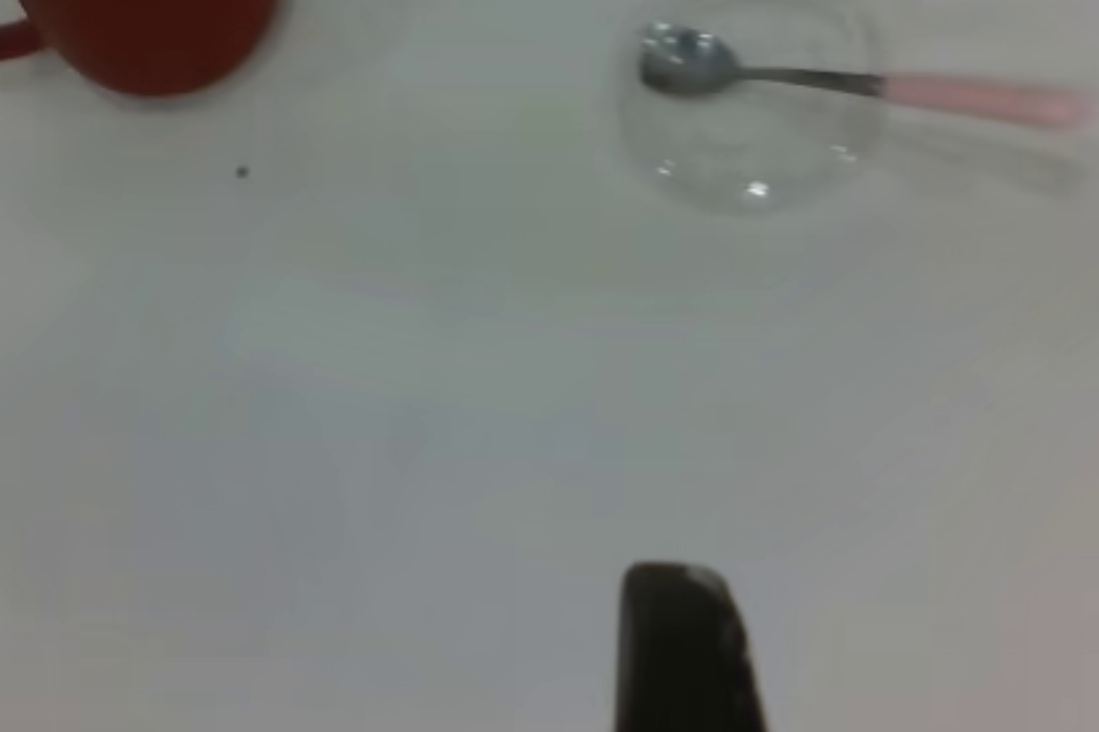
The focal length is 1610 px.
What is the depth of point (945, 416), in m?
0.473
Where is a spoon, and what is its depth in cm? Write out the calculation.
Position in the image: (682, 62)
Endpoints: (642, 55), (1072, 127)
Size in the image = √((1072 - 642)² + (127 - 55)²) = 436 px
Real size ≈ 14.1 cm
Distance from the camera = focal length · real size / size in the image = 1610 · 14.1 / 436 = 52.1 cm
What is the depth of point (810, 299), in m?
0.499
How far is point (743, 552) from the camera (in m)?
0.472
